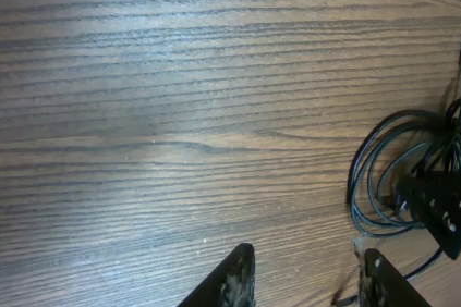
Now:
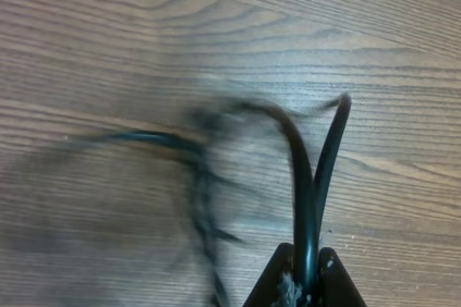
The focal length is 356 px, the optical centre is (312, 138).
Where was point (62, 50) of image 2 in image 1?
out of view
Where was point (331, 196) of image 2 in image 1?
[163, 199]
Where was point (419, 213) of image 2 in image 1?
[290, 190]
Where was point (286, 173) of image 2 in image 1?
[78, 185]
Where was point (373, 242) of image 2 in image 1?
[234, 238]
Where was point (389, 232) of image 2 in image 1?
[255, 221]
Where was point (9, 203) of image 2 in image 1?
out of view
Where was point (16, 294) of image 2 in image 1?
out of view
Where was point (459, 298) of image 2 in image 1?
[344, 265]
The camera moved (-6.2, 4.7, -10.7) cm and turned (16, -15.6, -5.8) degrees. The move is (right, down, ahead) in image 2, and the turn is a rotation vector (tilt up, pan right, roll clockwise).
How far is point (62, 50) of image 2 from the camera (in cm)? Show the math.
Same point in image 1: out of view, so can't triangulate
Estimated depth ≈ 28.7 cm
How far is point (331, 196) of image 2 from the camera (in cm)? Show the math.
Same point in image 1: (163, 199)
Lens distortion: small
With the camera's turn undone = (163, 199) rotated by (-16, 15.6, 5.8) degrees = (250, 289)
Shift in y = 289 − 196 = 93 px
Pixels from centre = 289 − 138 = 151 px
Depth = (focal length × move down − pixels from centre × move ahead) ÷ shift = (356 × 4.7 − 151 × (-10.7)) ÷ 93 = (1673.2 − (-1615.7)) ÷ 93 = 3288.9 ÷ 93 = 35.4 cm
